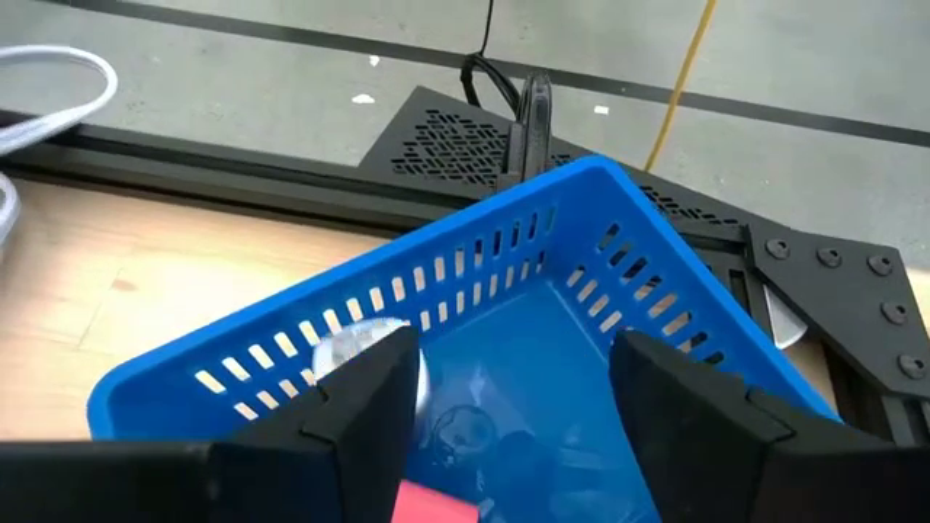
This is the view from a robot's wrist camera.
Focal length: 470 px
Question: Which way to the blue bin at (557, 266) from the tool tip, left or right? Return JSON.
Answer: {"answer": "right"}

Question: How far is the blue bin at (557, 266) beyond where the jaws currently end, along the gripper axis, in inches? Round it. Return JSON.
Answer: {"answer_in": 3}

